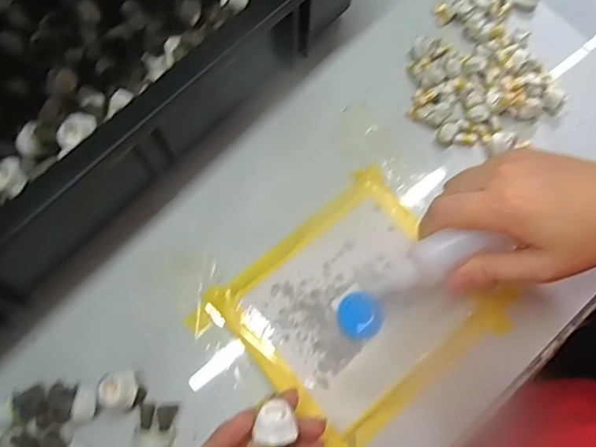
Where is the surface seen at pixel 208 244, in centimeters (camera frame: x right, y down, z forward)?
(-6.4, 1.5, 34.7)

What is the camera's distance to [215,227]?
35.5 cm

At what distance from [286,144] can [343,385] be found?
0.609ft

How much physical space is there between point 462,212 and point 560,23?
9.93 inches

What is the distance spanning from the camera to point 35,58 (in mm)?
336

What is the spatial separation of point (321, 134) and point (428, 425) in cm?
22.2

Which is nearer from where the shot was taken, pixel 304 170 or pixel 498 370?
pixel 498 370

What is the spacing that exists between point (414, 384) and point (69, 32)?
1.118 ft

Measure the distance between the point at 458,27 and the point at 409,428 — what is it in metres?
0.31

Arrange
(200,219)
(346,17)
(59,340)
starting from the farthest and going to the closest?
(346,17)
(200,219)
(59,340)

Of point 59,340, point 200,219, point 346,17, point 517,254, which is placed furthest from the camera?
point 346,17

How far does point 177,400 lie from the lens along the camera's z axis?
30.8cm

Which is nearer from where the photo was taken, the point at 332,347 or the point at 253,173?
the point at 332,347

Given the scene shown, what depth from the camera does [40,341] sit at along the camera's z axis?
303mm

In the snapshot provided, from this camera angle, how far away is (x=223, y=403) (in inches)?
12.26

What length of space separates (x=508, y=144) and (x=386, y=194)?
0.323 ft

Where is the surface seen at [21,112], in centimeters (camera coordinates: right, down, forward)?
(-19.5, -7.8, 34.1)

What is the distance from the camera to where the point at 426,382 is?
0.32m

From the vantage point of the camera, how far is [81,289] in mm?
323

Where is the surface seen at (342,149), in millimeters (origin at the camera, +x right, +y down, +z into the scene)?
(35, -58, 370)

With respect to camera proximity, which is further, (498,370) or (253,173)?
(253,173)

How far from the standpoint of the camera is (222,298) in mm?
327

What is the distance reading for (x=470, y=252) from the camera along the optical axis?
27.2 centimetres
